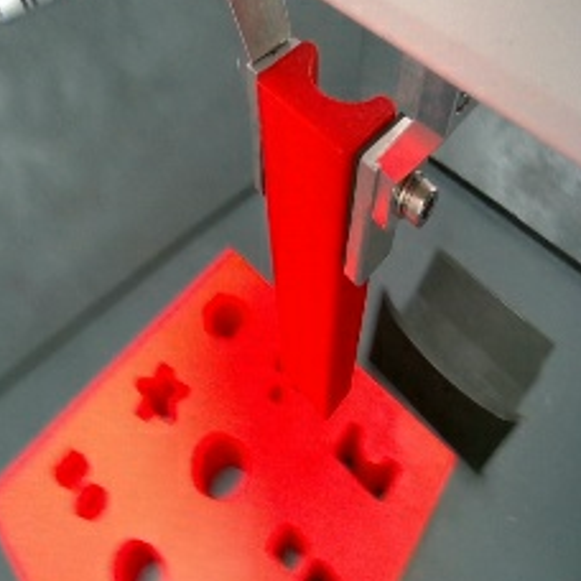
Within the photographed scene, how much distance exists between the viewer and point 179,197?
17.11 inches

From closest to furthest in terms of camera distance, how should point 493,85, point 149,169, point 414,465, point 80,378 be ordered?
1. point 493,85
2. point 414,465
3. point 80,378
4. point 149,169

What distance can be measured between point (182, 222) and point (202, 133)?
0.258ft

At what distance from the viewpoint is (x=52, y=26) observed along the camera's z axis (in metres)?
0.370

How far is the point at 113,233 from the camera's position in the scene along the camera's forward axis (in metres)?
0.401

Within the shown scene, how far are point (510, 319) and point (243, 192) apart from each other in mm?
299

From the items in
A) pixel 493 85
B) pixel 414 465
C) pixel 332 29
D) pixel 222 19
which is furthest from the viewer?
pixel 332 29

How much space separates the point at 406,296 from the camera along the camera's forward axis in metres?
0.409

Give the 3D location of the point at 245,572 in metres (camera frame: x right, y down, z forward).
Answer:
(-0.028, 0.131, 0.245)

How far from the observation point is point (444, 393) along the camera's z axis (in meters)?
0.312

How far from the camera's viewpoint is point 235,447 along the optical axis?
0.295m

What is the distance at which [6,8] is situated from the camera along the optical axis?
515 mm

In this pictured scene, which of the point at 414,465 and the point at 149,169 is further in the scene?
the point at 149,169

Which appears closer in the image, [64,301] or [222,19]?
[64,301]

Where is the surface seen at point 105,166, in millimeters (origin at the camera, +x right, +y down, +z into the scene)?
(-184, -92, 396)

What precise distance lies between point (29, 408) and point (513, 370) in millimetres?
431

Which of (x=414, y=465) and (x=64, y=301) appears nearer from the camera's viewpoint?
(x=414, y=465)

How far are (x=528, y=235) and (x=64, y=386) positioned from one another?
0.498 metres

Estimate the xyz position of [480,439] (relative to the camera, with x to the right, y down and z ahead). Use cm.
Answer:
(14.5, 8.5, 30.2)

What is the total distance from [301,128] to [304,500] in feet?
0.666

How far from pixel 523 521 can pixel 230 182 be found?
1.228 ft

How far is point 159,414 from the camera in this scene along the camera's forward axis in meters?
0.321

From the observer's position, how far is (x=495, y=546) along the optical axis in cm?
29.6
